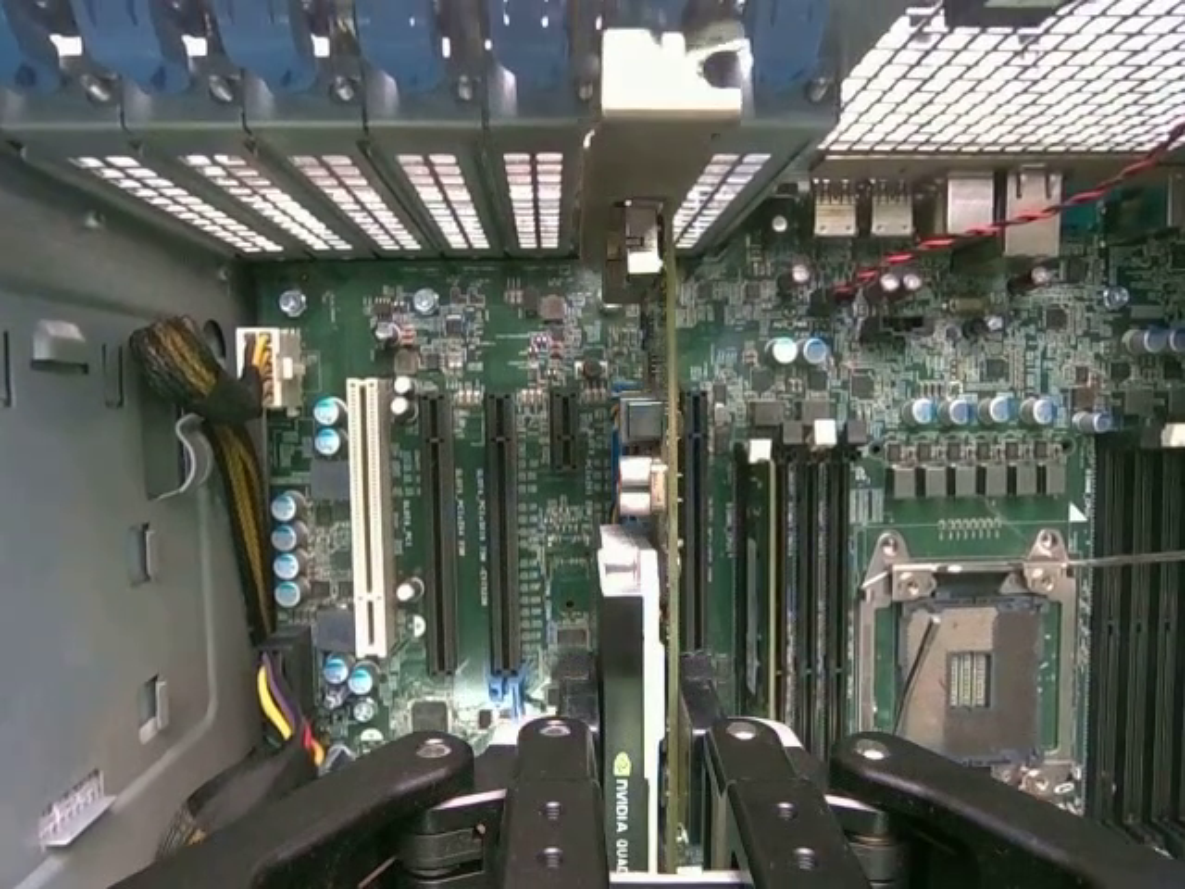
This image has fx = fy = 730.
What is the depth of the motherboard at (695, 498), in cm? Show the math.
Actual size ≈ 27.7 cm
Edges: (273, 488), (1099, 508)
Size in the image = √((1099 − 273)² + (508 − 488)²) = 826 px
Depth = focal length × actual size / size in the image = 730 × 27.7 / 826 = 24.5 cm
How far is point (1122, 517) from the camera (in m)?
0.25
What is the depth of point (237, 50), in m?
0.11
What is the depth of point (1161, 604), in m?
0.25
